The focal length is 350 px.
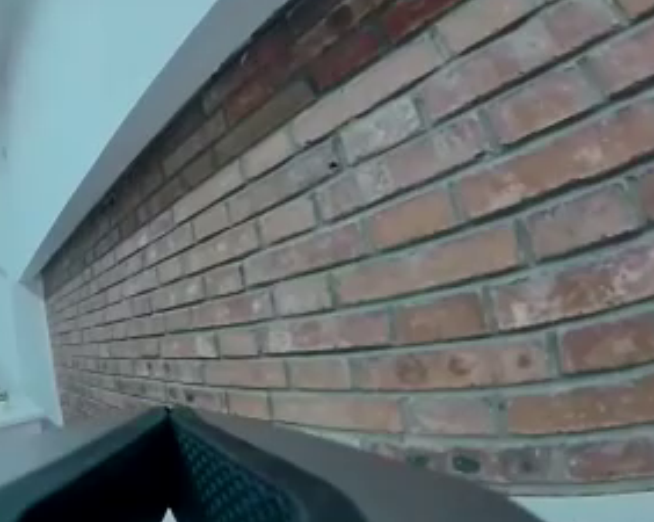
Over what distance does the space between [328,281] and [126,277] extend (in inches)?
26.37

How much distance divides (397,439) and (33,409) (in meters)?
1.327

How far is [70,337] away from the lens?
126.7 centimetres

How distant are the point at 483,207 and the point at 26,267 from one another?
1785 millimetres

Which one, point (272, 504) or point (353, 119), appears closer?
point (272, 504)

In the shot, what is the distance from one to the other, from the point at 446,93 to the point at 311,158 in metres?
0.200

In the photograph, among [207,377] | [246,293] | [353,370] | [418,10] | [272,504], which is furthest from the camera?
[207,377]

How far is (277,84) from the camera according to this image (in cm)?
53.0

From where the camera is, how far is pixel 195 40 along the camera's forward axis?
1.476 feet

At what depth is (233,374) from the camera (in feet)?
2.098

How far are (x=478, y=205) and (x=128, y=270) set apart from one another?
2.815ft

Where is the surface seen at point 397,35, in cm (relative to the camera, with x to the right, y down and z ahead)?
(10.7, -27.5, 42.1)

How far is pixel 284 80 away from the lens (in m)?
0.521

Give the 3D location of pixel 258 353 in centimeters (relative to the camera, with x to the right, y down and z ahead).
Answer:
(-11.1, 16.1, 59.8)

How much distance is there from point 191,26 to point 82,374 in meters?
1.420

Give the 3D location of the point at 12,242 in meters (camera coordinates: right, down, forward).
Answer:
(-1.736, -0.092, 1.435)

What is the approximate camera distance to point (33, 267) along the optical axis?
50.83 inches

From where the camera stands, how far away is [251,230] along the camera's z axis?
589 millimetres

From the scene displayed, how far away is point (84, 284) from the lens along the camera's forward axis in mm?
1101

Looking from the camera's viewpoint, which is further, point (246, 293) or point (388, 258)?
point (246, 293)

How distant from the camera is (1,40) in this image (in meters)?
1.414

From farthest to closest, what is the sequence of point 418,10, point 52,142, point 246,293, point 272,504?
point 52,142 → point 246,293 → point 418,10 → point 272,504

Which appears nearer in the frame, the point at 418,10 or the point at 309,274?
the point at 418,10
